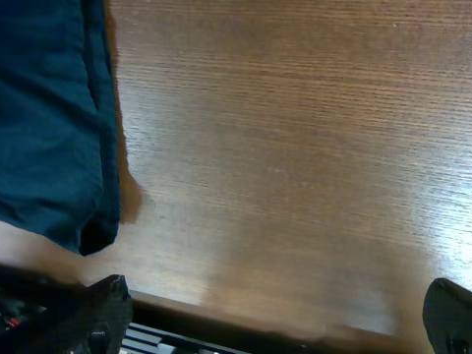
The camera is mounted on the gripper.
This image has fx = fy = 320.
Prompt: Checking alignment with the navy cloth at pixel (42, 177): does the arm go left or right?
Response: Pretty sure it's left.

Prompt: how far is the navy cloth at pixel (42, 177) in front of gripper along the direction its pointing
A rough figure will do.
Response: 18 cm or so.

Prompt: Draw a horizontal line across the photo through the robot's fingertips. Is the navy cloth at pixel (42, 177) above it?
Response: Yes.

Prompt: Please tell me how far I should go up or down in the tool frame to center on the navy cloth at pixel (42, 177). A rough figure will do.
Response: Move the gripper 4 cm down.

